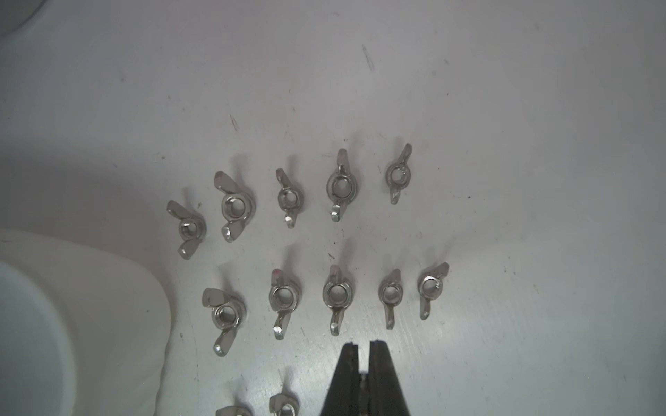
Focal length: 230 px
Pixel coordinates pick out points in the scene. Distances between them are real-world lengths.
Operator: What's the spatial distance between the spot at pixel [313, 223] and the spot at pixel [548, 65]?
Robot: 18.8 centimeters
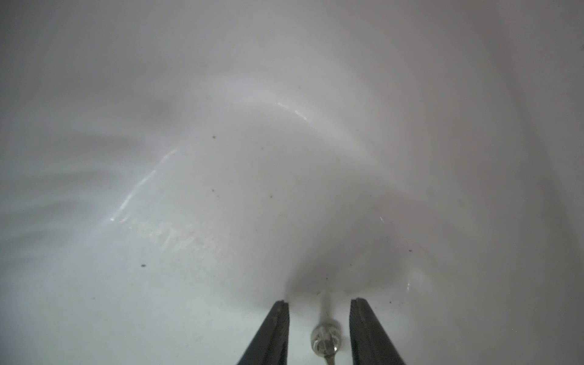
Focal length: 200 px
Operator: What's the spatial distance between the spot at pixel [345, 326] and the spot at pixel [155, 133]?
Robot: 11.9 centimeters
